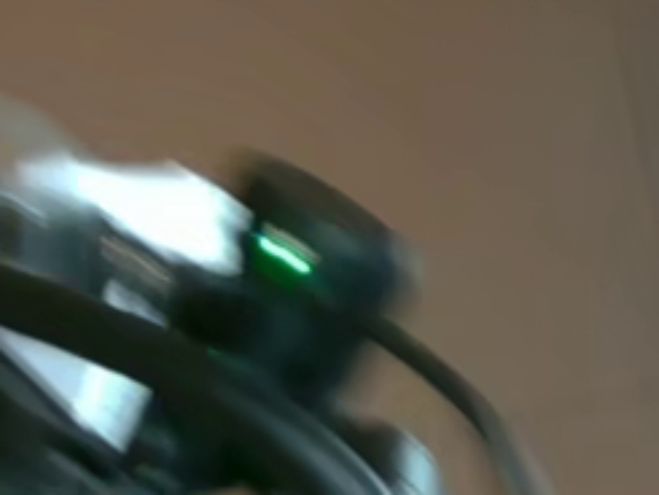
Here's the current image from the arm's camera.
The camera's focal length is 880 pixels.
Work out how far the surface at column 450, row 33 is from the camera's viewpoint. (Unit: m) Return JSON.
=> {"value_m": 0.853}
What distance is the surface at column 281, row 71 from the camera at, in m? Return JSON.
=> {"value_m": 0.879}
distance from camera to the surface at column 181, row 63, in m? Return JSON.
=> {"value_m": 0.891}
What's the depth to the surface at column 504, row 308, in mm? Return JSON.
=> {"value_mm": 877}
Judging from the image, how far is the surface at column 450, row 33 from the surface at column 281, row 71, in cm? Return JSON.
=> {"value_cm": 17.1}
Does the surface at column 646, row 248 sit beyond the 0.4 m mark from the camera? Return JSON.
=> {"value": true}
